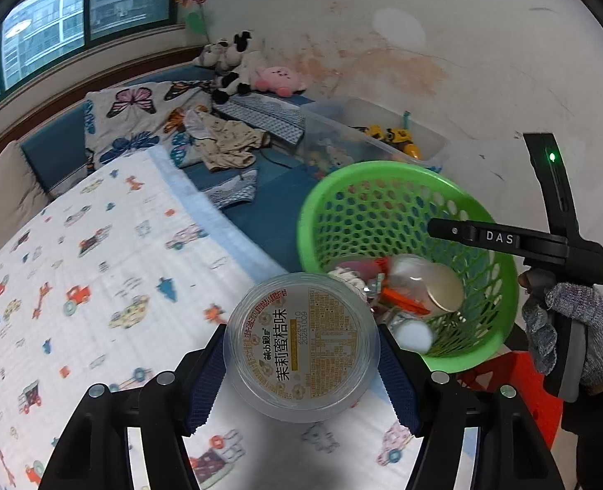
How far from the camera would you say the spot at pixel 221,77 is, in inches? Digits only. 40.0
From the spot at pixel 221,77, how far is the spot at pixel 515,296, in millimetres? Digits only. 1352
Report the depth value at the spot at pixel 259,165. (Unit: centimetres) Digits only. 91.1
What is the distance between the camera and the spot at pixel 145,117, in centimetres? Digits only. 79.5
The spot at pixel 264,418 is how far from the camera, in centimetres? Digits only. 15.6
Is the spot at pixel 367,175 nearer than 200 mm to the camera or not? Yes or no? No.
